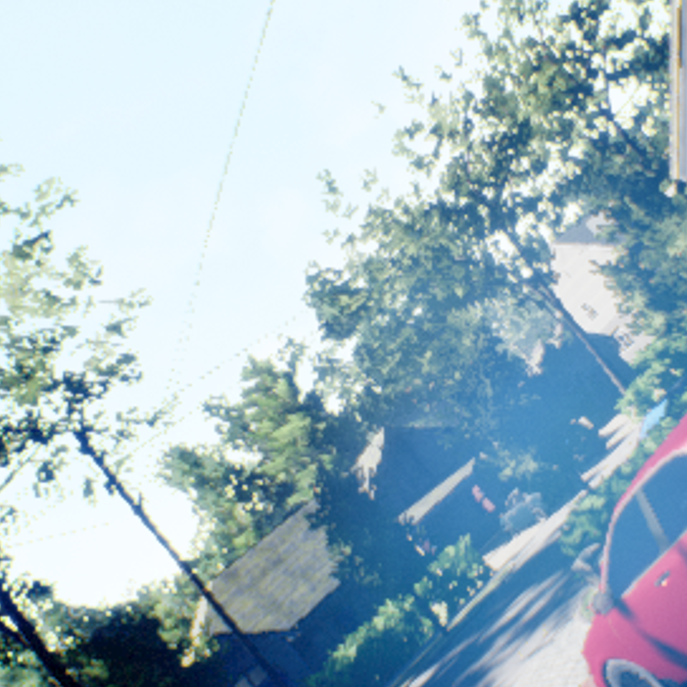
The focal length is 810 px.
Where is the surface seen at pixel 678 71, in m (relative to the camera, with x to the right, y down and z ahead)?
(5.15, -4.16, 11.79)

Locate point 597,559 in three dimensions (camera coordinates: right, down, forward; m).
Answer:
(3.81, 3.22, 11.57)

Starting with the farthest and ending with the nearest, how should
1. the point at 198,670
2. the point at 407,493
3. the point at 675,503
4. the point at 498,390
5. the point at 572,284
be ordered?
the point at 572,284, the point at 407,493, the point at 198,670, the point at 498,390, the point at 675,503

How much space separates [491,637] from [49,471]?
16.0 m

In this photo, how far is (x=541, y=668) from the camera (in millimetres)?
14235

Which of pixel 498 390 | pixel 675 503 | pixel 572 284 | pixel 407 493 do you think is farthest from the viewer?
pixel 572 284

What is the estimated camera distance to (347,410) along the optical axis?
77.9 meters

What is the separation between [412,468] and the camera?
135 feet

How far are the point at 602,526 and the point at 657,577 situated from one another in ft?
24.0

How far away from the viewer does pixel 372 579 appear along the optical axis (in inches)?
1011

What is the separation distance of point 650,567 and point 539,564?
1842cm

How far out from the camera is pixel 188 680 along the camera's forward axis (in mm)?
22436

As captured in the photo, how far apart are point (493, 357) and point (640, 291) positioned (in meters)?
18.8

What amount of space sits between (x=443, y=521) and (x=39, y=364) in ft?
65.7

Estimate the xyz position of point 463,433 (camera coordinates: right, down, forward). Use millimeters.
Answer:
(2615, 1904, 16896)

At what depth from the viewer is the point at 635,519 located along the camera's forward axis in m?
6.16

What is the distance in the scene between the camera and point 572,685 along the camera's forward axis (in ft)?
40.3

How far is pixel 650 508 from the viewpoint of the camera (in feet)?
19.5

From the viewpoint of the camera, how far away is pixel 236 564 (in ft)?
138

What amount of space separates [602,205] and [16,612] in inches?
875

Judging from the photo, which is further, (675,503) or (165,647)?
(165,647)

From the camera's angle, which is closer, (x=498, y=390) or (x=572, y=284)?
(x=498, y=390)

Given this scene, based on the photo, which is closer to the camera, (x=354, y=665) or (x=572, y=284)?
(x=354, y=665)
